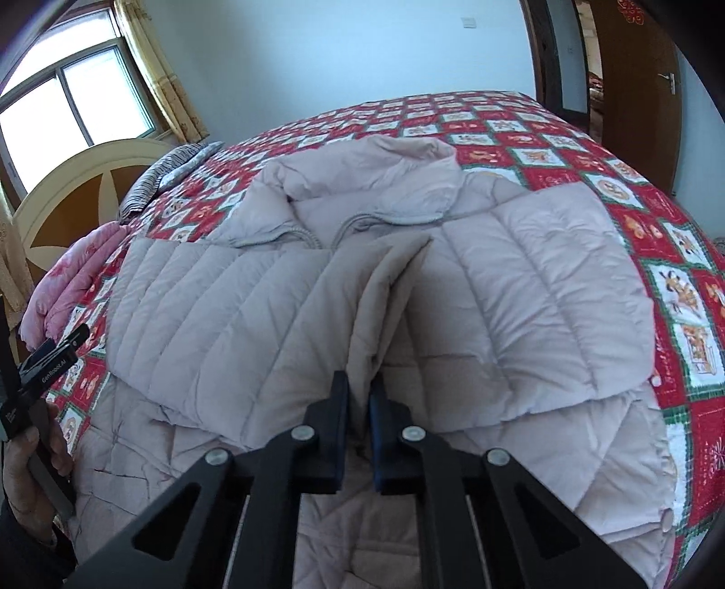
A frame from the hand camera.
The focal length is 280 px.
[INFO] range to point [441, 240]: 7.5 inches
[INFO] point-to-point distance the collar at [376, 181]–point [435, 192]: 4.1 inches
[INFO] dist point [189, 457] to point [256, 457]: 4.1 inches
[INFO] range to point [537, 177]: 10.7 inches
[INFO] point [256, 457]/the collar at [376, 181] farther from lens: the collar at [376, 181]
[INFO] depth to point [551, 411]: 4.1 inches
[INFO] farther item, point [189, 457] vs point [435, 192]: point [435, 192]
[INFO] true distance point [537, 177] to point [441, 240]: 8.9 inches
